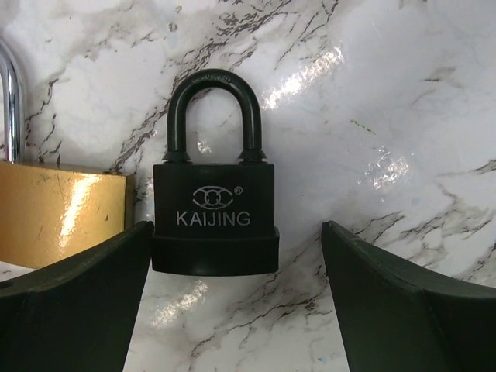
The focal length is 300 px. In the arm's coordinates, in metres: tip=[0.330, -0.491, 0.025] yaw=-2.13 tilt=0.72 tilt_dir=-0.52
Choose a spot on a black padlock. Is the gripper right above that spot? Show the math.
Black padlock: pixel (214, 213)
Where the gripper would land: (237, 227)
Error right in the picture ≈ -0.009 m
Error up in the picture ≈ 0.012 m
Picture right, in the arm's axes = (cos(yaw), sin(yaw)) = (cos(-2.13), sin(-2.13)) = (-0.531, -0.848)
Picture up, in the arm's axes = (-sin(yaw), cos(yaw)) = (0.848, -0.531)
Move = error right × picture right + error up × picture up = -0.009 × (-0.531, -0.848) + 0.012 × (0.848, -0.531) = (0.015, 0.001) m
New position = tip + move = (0.330, -0.491) + (0.015, 0.001) = (0.345, -0.490) m
Length of the move = √(0.015² + 0.001²) = 0.015 m
Lined up (within 0.02 m)? 0.015 < 0.02, so yes
